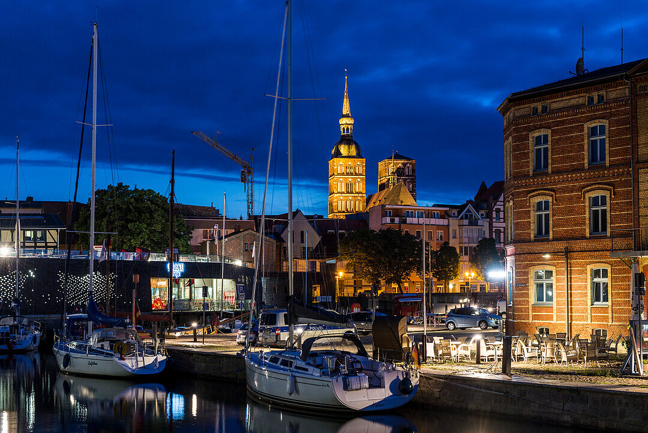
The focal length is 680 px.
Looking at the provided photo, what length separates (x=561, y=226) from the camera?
3392 centimetres

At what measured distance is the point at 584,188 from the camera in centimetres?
3314

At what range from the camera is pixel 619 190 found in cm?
3201

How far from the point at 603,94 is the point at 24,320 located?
43.3 meters

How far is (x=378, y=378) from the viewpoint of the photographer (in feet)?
73.5

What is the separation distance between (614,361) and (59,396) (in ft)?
74.4

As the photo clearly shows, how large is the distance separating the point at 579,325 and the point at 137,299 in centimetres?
4129

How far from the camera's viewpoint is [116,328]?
1341 inches

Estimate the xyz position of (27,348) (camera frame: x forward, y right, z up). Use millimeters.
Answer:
(45921, -19910, -8876)

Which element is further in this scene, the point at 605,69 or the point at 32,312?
the point at 32,312

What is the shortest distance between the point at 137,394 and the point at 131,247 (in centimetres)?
4258

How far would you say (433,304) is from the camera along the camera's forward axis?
73084mm

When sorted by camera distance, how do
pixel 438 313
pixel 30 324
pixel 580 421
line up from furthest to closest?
pixel 438 313 > pixel 30 324 > pixel 580 421

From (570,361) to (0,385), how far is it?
82.3ft

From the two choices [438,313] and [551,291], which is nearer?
[551,291]

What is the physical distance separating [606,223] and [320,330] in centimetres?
1460

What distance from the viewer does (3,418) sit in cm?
2389

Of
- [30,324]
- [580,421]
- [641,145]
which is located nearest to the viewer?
[580,421]

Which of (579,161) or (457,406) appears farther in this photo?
(579,161)

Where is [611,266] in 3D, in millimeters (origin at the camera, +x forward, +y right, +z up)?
(31847, 13430, -2326)

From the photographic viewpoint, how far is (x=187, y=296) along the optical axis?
69569 mm

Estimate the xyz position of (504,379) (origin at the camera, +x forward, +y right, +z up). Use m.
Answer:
(21.53, 5.69, -5.13)

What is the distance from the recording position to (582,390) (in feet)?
63.2
